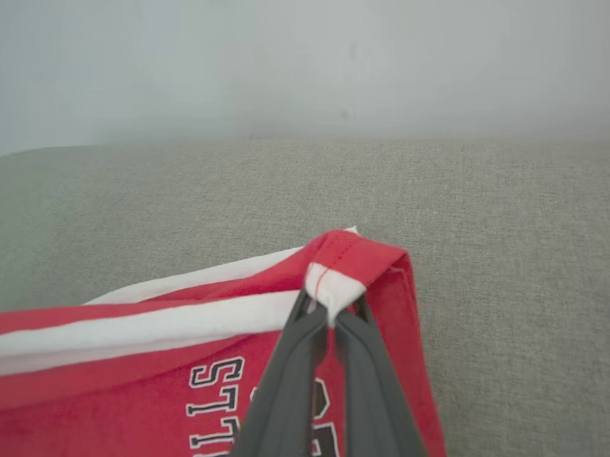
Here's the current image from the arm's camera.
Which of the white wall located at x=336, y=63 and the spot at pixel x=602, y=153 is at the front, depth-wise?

the spot at pixel x=602, y=153

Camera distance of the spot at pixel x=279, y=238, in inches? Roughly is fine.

around 9 in

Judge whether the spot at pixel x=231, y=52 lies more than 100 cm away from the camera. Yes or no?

no

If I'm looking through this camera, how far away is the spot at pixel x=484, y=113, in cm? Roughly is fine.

around 39 cm

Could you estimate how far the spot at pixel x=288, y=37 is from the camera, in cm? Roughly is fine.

around 39 cm

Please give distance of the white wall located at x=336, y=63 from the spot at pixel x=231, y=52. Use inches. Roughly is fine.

around 6 in

